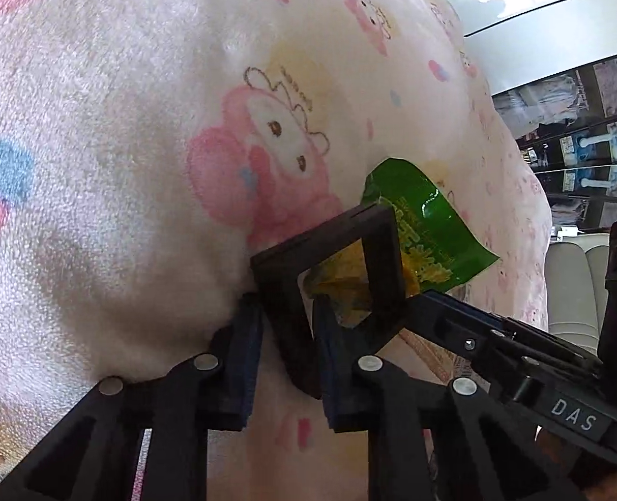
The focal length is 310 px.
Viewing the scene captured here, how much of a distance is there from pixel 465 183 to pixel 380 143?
0.542 feet

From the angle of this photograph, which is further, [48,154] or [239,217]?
[239,217]

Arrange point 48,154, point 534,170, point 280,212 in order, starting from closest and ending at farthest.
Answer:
point 48,154, point 280,212, point 534,170

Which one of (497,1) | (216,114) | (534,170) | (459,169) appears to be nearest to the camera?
(216,114)

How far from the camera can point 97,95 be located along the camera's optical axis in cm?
6.4

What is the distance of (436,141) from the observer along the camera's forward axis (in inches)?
10.54

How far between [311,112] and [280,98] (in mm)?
22

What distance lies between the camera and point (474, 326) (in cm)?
12.4

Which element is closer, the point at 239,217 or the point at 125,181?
the point at 125,181

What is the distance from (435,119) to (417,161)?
77mm

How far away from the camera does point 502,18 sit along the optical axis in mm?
1089

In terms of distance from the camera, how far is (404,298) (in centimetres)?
14.6

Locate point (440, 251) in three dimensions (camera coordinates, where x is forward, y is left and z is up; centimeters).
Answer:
(19.3, -8.6, -0.1)

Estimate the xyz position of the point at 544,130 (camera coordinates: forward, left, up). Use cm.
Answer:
(143.9, -150.2, 70.0)

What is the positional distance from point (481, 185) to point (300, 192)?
427mm

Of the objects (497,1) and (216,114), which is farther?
(497,1)

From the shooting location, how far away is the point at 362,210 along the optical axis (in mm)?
131

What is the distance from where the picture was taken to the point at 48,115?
2.12 inches

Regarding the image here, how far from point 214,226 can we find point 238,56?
0.071 metres

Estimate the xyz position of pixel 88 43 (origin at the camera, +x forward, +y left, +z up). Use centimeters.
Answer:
(5.9, 6.4, 5.9)

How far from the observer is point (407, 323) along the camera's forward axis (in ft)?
0.471

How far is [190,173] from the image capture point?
89mm

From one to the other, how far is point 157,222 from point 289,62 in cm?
10.2
